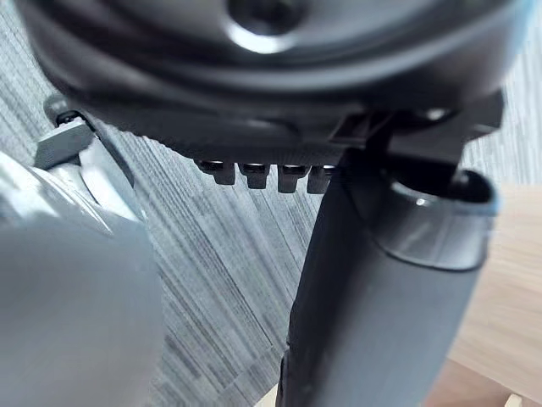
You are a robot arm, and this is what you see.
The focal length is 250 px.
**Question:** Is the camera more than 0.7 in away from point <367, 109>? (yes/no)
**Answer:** Yes

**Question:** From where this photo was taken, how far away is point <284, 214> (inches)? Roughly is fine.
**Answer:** Point <284, 214> sits about 27 in away.

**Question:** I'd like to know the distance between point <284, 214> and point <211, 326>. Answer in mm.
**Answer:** approx 336 mm

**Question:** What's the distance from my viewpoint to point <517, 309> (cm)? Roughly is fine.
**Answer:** Somewhere near 43 cm.

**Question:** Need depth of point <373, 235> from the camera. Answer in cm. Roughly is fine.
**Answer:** Roughly 4 cm from the viewpoint.

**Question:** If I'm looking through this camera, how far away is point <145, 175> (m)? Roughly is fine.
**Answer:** I'd estimate 0.51 m.

